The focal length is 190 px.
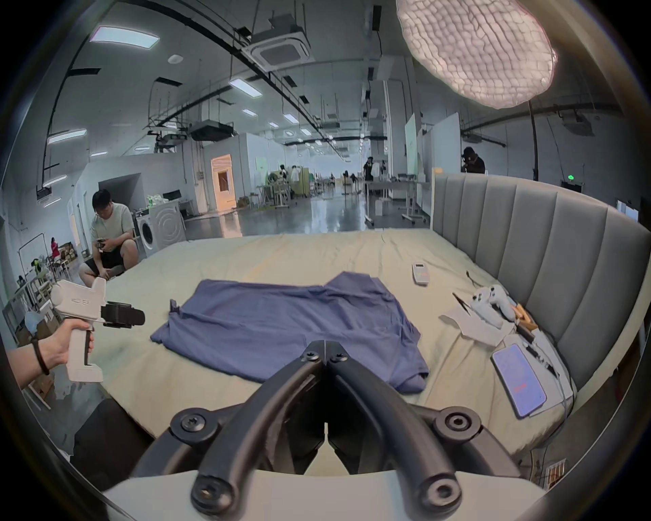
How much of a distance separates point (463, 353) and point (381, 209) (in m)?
3.718

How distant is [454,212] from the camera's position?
0.759 m

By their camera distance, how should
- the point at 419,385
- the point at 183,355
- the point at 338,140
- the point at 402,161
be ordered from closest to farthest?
1. the point at 419,385
2. the point at 183,355
3. the point at 402,161
4. the point at 338,140

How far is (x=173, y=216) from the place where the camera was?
230.0cm

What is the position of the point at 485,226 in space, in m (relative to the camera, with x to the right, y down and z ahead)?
(0.586, -0.125, 0.542)

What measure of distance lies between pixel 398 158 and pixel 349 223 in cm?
344.1

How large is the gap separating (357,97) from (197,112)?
630.7 cm

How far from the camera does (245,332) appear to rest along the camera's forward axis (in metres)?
0.415

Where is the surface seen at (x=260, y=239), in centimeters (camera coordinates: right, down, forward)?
(-38.5, -12.5, 109.7)

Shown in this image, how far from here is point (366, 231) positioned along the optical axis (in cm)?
109.9

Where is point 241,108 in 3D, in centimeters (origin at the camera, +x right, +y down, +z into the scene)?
(-326.2, -588.3, 541.5)

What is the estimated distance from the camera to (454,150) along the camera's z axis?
198.9 cm

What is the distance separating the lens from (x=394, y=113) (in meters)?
4.527

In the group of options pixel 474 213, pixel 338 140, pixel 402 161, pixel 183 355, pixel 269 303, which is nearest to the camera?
pixel 183 355

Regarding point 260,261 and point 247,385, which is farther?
point 260,261

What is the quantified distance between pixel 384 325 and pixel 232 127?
27.607 ft

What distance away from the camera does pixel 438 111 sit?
4952 mm

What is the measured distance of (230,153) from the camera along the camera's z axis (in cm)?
601.8

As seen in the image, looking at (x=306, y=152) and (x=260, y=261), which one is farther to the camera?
(x=306, y=152)

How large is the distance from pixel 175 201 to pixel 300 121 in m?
6.032

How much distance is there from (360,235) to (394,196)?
5.433 metres

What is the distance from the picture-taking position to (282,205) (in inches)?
225.84

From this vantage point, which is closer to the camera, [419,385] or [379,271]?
[419,385]
